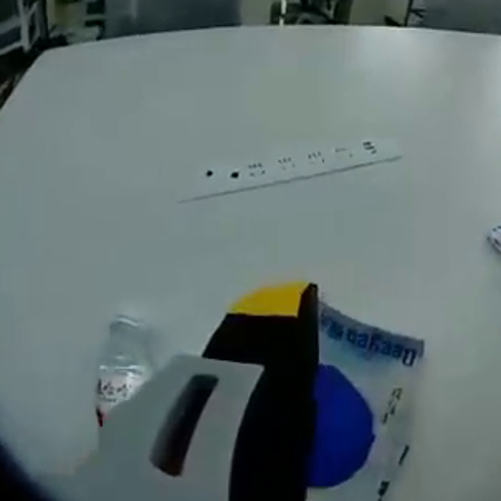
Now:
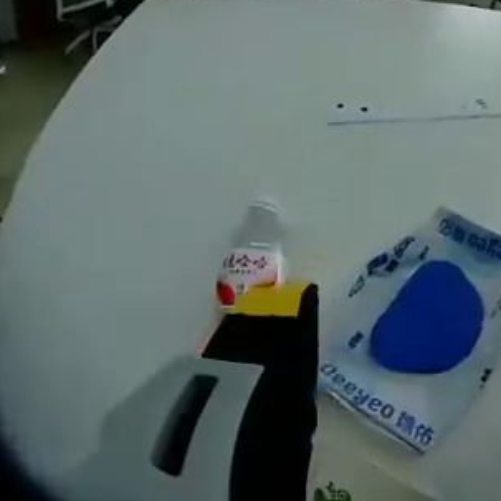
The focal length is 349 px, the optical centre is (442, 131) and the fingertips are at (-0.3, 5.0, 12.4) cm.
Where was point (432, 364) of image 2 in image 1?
[323, 478]
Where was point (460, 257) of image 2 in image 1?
[338, 356]
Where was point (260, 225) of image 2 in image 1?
[123, 337]
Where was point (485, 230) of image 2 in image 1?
[364, 325]
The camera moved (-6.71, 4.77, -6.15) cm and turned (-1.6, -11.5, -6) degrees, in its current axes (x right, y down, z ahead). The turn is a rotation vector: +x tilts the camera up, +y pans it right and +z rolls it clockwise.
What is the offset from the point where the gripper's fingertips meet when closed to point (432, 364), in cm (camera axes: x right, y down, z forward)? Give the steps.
Same point in image 1: (323, 478)
Lens distortion: too large to triangulate
Estimated depth ≈ 21.2 cm
Right of the camera ≈ -0.7 cm
Down from the camera ≈ 16.9 cm
Offset = (right, down, depth) − fingertips = (-0.7, 16.9, 21.2) − (-0.3, 5.0, 12.4) = (-0.4, 11.9, 8.8) cm
Would the fingertips close on that exact spot? no
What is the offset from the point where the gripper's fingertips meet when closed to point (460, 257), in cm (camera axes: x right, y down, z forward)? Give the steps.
Same point in image 1: (338, 356)
Lens distortion: too large to triangulate
Estimated depth ≈ 30.3 cm
Right of the camera ≈ 1.6 cm
Down from the camera ≈ 11.4 cm
Offset = (right, down, depth) − fingertips = (1.6, 11.4, 30.3) − (-0.3, 5.0, 12.4) = (1.9, 6.4, 17.9) cm
Would the fingertips close on that exact spot? no
